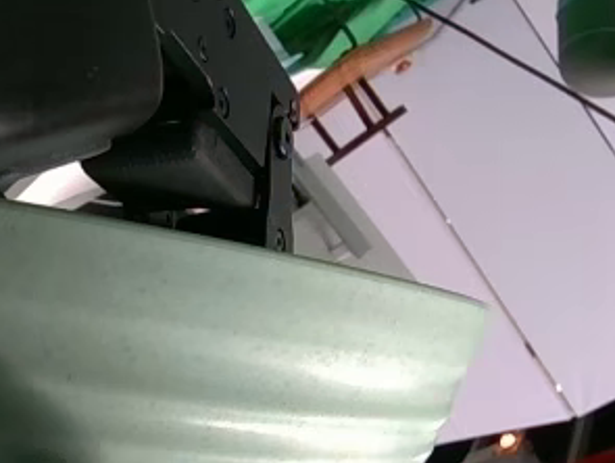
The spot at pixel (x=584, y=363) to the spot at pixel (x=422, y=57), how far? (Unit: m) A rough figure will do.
0.8
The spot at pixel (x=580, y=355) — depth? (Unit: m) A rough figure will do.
2.0
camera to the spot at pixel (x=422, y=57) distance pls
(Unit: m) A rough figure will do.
1.9
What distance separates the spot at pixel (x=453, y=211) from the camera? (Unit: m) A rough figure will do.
2.0
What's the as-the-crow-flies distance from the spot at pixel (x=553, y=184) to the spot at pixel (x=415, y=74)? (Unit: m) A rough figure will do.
0.4
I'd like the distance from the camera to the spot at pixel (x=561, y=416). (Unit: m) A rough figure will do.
2.1
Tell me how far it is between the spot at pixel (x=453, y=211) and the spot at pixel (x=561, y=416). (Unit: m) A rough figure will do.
0.6
